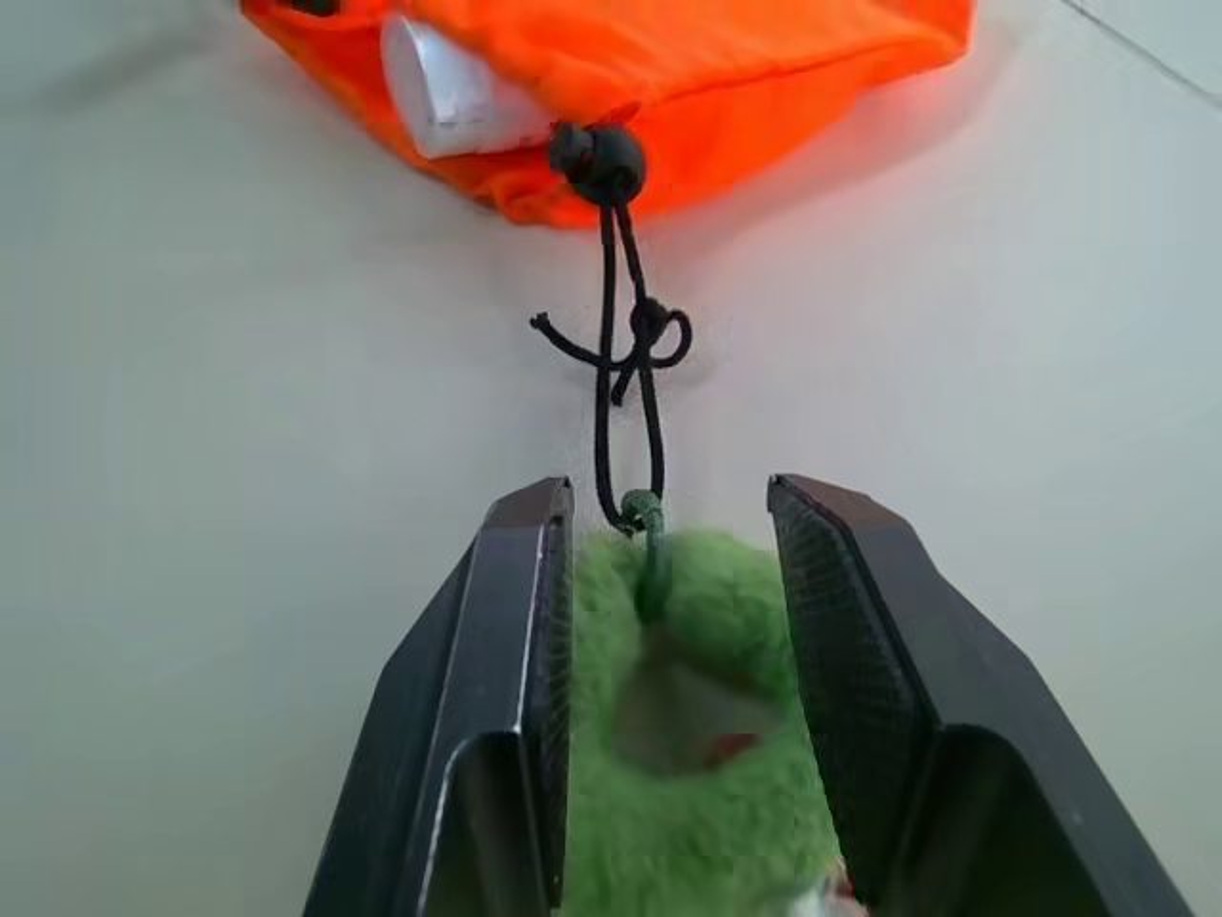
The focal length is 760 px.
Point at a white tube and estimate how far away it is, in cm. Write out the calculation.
Location: (455, 92)
Opposite edges: (382, 57), (512, 148)
Size in pixels = √((512 − 382)² + (148 − 57)²) = 159 px
Actual size ≈ 3.6 cm
Distance = focal length × actual size ÷ size in pixels = 760 × 3.6 ÷ 159 = 17.2 cm
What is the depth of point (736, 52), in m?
0.176
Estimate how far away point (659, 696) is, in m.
0.113
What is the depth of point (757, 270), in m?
0.171
